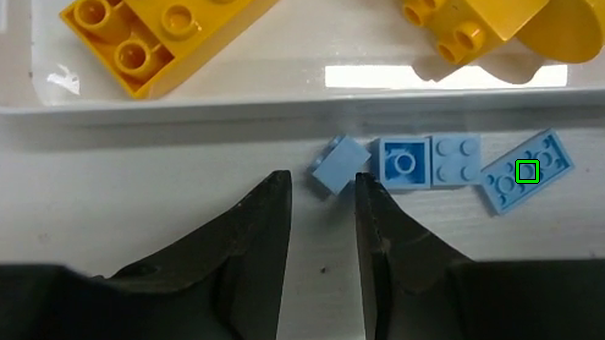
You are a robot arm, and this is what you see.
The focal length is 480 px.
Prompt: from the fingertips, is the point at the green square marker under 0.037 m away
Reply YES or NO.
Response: NO

